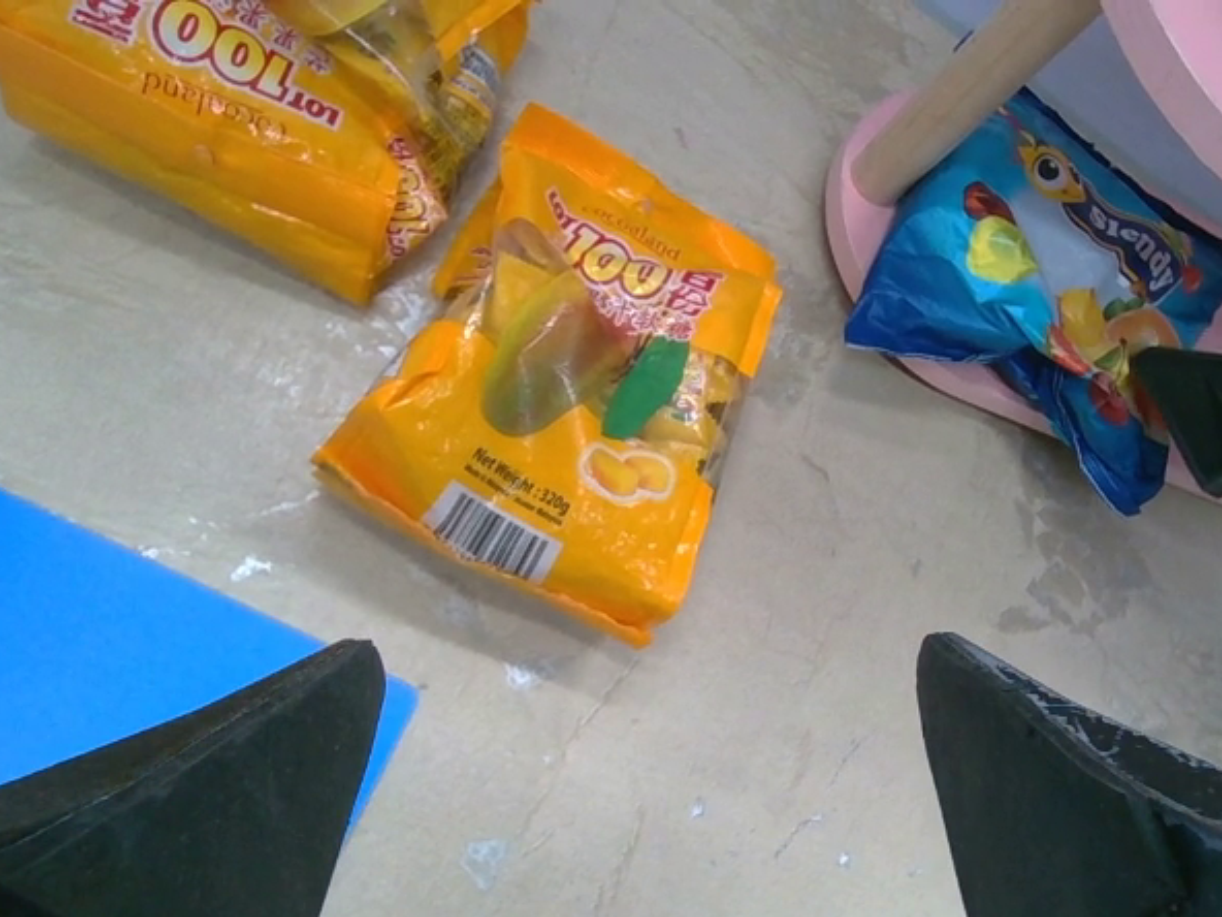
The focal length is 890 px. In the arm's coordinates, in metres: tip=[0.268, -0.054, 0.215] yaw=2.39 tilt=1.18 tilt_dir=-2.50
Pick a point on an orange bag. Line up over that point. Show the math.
Orange bag: at (562, 403)
Where the gripper would land: (451, 727)
Gap right in the picture ≈ 0.018 m
Gap up in the picture ≈ 0.104 m
Picture right, in the arm's axes = (cos(yaw), sin(yaw)) = (cos(2.39), sin(2.39)) = (-0.731, 0.683)
Picture up, in the arm's axes = (-sin(yaw), cos(yaw)) = (-0.683, -0.731)
Move = gap right × picture right + gap up × picture up = 0.018 × (-0.731, 0.683) + 0.104 × (-0.683, -0.731) = (-0.084, -0.064) m
New position = tip + move = (0.268, -0.054) + (-0.084, -0.064) = (0.184, -0.118) m
Length of the move = √((-0.084)² + (-0.064)²) = 0.106 m
Lined up before the move (within 0.02 m)? 0.106 ≥ 0.02, so no
